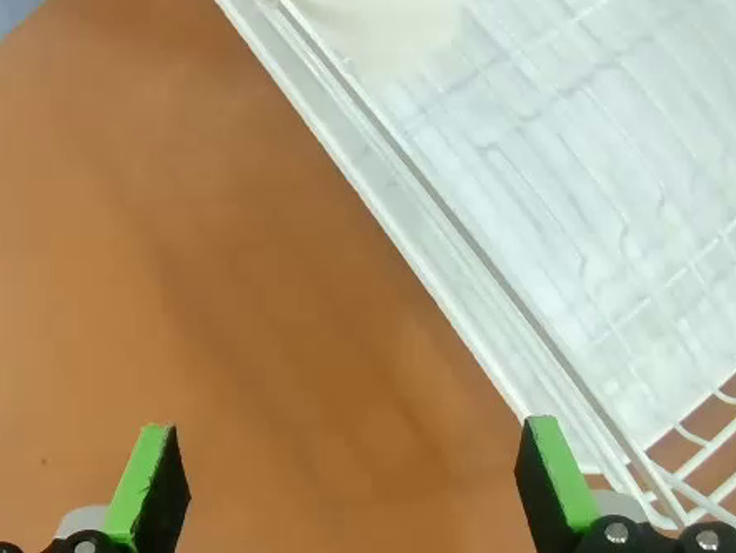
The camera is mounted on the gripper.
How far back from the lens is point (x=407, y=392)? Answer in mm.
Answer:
Roughly 289 mm
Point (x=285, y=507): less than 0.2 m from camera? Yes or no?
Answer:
No
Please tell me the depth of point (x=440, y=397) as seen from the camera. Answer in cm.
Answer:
Roughly 28.8 cm
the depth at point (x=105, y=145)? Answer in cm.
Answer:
Roughly 31.6 cm
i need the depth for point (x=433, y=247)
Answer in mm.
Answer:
Roughly 291 mm
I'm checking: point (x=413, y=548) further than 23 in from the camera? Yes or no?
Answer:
No
